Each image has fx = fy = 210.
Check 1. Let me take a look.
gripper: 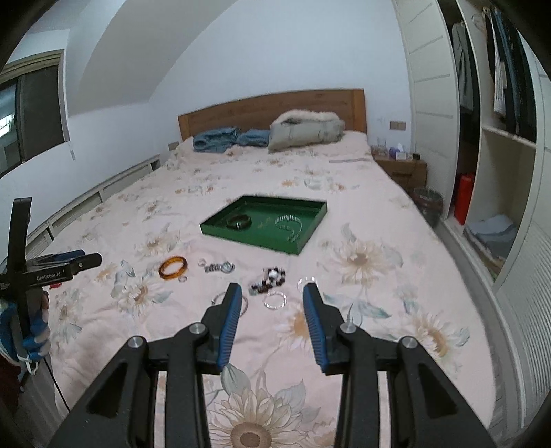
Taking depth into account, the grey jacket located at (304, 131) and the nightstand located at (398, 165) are 77.5 centimetres apart.
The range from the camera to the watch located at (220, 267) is 44.7 centimetres.
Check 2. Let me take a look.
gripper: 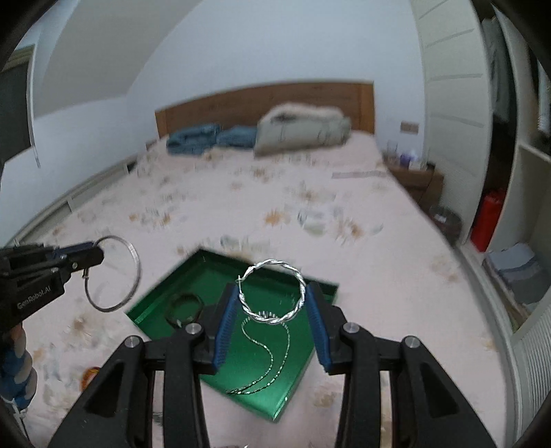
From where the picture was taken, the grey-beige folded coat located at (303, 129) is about 101.7 centimetres away.
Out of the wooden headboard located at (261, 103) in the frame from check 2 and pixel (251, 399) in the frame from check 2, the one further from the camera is the wooden headboard located at (261, 103) in the frame from check 2.
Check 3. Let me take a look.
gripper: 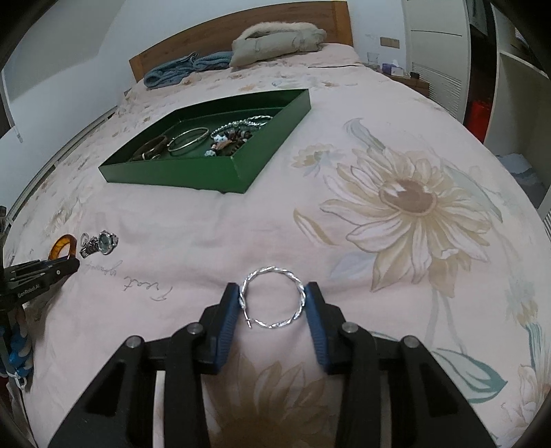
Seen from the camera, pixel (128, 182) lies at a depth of 23.5 centimetres.
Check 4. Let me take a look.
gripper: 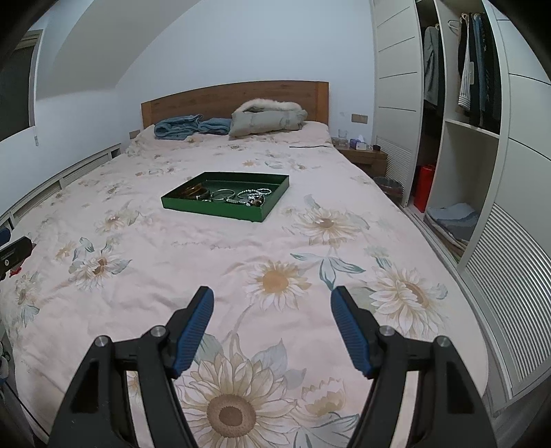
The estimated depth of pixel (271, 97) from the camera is 158.8 centimetres.
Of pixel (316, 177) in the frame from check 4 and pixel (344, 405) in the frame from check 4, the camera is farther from pixel (316, 177) in the frame from check 4.
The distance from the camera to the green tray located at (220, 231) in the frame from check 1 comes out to 53.6 centimetres.
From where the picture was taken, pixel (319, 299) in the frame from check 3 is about 9.5 centimetres away.
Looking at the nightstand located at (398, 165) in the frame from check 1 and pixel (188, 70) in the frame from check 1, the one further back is pixel (188, 70) in the frame from check 1.
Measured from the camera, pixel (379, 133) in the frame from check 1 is 158.8 centimetres away.
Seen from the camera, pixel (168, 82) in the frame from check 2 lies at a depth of 136.9 centimetres.
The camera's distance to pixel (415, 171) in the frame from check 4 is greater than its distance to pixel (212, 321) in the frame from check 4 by 96.9 centimetres.
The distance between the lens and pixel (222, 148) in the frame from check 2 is 128.7 centimetres.
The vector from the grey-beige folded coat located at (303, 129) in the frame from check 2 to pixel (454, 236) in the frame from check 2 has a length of 108.7 centimetres.
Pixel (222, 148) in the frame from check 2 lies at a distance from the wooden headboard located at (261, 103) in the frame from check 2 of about 48.0 centimetres.
